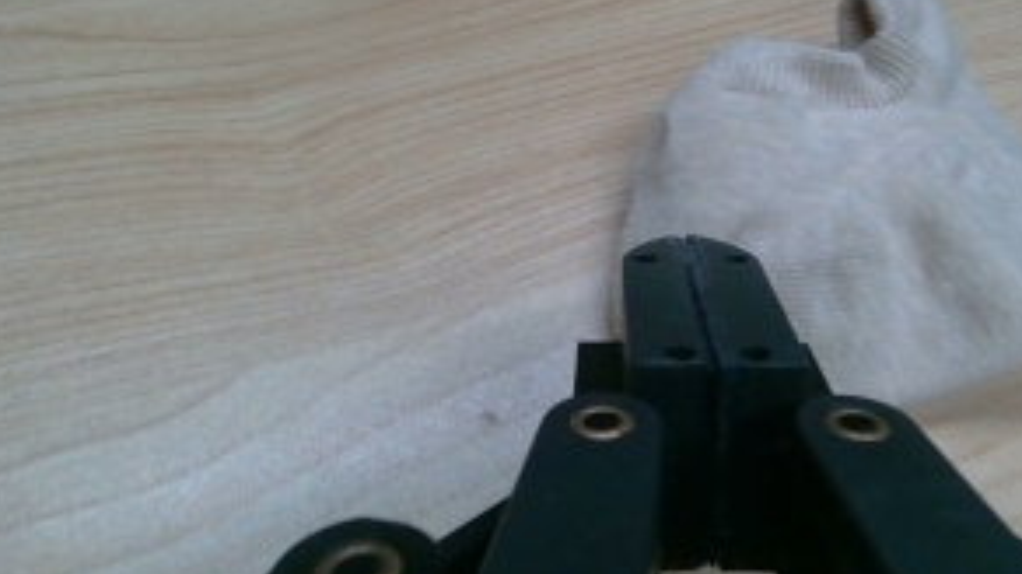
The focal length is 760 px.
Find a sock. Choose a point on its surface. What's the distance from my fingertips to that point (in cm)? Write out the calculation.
Where the fingertips would meet: pixel (678, 303), depth ~ 11.2 cm
Sock: pixel (838, 159), depth ~ 13.4 cm
Forward = object depth - fingertip depth = 13.4 - 11.2 = 2.2 cm
Right of the fingertips ~ 3.1 cm
Down from the fingertips ~ -2.4 cm
Distance = sqrt(forward**2 + right**2 + down**2) = sqrt(2.2**2 + 3.1**2 + (-2.4)**2) = 4.5 cm
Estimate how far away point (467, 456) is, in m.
0.116
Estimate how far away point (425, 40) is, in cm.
16.7
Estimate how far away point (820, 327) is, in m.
0.120
